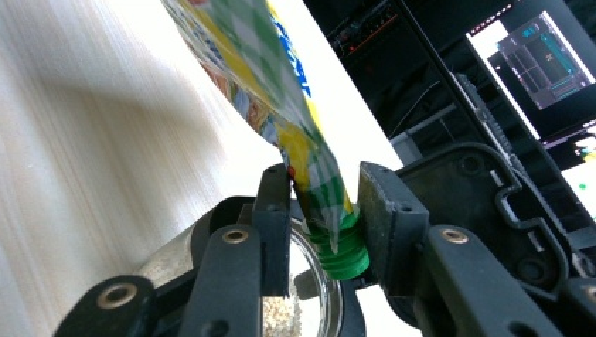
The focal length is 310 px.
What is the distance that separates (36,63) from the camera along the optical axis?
175 mm

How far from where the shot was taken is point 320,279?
150mm

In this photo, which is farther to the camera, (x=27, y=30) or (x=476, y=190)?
(x=27, y=30)

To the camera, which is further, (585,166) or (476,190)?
(585,166)

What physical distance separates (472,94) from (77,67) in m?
1.643

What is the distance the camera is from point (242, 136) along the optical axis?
276 millimetres

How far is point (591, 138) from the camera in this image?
1.387m

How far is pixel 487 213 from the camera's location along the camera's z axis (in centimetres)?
13.5

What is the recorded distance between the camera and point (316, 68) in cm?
49.7

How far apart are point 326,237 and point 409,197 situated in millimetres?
30

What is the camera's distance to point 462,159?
144 millimetres

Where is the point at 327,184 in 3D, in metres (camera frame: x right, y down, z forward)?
(0.008, 0.005, 0.087)

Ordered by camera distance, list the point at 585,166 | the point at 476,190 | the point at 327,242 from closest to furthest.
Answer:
the point at 327,242, the point at 476,190, the point at 585,166

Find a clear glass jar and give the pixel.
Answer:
(310, 312)

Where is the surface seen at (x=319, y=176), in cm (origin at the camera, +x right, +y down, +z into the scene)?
(0.6, 0.2, 8.7)

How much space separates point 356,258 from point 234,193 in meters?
0.155

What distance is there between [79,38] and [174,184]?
0.117m

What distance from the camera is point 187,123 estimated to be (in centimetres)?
23.6
